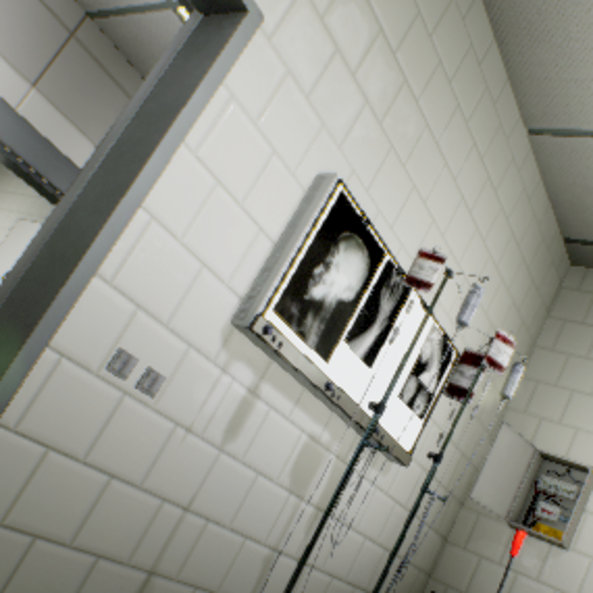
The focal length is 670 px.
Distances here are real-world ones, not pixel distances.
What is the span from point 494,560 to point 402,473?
958 millimetres

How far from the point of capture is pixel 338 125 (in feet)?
8.93

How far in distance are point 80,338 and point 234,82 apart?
0.97 meters

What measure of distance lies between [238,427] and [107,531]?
60cm

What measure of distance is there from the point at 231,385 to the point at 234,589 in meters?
0.90

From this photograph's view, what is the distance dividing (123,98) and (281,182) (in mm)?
3536

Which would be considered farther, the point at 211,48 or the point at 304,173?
the point at 304,173

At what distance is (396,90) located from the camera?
295cm

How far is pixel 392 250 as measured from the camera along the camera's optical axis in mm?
3111

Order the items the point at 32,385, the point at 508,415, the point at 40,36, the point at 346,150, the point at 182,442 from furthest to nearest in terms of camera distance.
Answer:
the point at 40,36 > the point at 508,415 > the point at 346,150 > the point at 182,442 > the point at 32,385

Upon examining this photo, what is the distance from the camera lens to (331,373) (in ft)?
9.10

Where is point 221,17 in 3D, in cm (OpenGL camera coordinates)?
(-23, 90, -241)

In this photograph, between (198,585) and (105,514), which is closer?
(105,514)

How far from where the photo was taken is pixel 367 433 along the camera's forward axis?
2208 mm

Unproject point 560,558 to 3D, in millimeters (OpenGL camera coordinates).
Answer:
(1563, -1550, -3604)

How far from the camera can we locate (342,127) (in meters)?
2.74

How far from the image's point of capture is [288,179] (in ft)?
8.44

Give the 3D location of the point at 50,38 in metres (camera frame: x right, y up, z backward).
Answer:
(-1.67, 1.75, -5.23)

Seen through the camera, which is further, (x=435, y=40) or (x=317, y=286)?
(x=435, y=40)

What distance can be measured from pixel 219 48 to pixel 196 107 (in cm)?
22

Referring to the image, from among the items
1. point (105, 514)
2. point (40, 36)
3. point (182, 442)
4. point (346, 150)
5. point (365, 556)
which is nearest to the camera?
point (105, 514)

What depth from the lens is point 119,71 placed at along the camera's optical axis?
562 centimetres

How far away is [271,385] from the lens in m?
2.67
